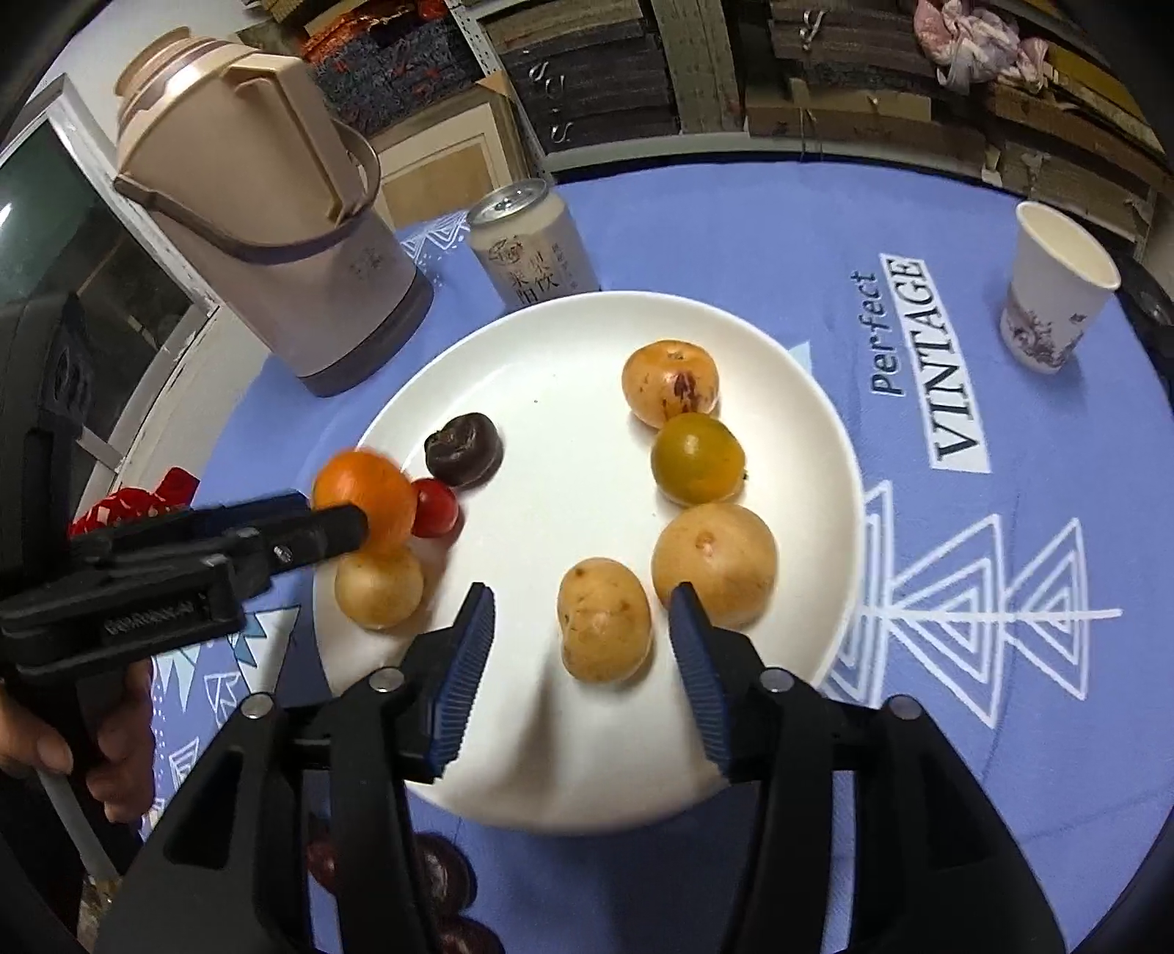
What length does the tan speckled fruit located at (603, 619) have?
Roughly 4.3 cm
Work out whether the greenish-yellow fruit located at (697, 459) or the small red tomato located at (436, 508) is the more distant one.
The small red tomato
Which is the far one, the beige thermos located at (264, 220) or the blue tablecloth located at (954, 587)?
The beige thermos
